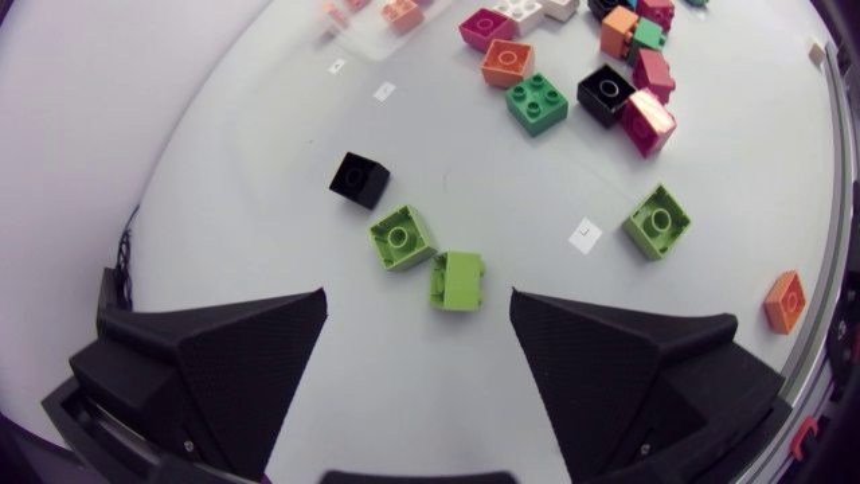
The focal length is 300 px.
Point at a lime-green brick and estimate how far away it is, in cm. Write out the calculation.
Location: (457, 281)
Edge pixels: (454, 311), (457, 252)
Size in pixels = √((457 - 454)² + (311 - 252)²) = 59 px
Real size ≈ 3.1 cm
Depth = focal length × real size / size in pixels = 300 × 3.1 / 59 = 15.8 cm
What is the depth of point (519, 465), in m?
0.141
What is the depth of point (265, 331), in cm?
6.5
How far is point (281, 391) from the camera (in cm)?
6.8
